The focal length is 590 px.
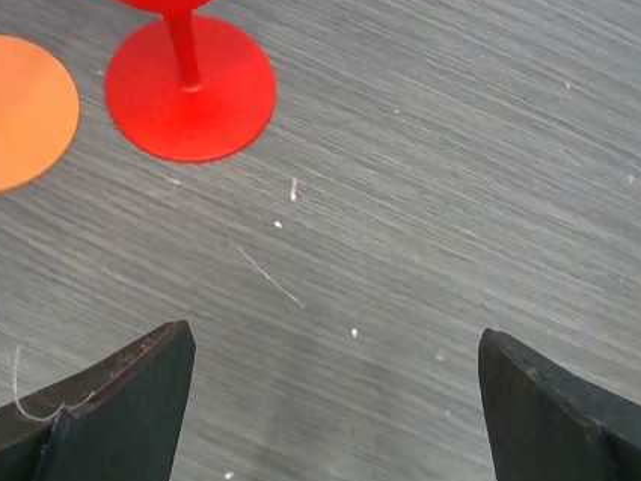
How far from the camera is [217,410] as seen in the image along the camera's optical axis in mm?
223

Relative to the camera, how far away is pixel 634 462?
0.07 metres

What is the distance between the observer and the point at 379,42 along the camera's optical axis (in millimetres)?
290

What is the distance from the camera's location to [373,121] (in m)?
0.27

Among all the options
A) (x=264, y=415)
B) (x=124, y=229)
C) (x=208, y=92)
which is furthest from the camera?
(x=208, y=92)

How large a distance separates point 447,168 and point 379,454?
0.13 m

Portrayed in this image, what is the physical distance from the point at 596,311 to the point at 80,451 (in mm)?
228

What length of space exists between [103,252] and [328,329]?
0.10 meters

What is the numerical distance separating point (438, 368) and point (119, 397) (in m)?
0.16

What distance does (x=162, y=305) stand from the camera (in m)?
0.23

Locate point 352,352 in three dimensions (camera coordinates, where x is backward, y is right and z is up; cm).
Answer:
(-23.6, 1.3, -4.5)

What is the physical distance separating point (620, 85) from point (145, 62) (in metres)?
0.23

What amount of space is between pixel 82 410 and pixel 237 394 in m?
0.14

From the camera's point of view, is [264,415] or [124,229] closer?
[264,415]

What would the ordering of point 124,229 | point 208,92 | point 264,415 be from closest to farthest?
point 264,415 → point 124,229 → point 208,92

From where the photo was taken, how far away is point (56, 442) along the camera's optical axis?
0.263 feet

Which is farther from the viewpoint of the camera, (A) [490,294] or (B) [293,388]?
(A) [490,294]

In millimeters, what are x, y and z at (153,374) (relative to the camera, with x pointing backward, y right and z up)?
(-121, -34, -28)

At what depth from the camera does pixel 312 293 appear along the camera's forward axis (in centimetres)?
24.3

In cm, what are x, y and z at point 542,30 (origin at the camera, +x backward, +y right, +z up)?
(-30.4, 11.3, 10.7)

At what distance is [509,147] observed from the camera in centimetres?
27.7

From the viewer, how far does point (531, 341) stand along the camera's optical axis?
0.804ft

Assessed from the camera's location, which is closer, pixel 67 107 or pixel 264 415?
pixel 264 415
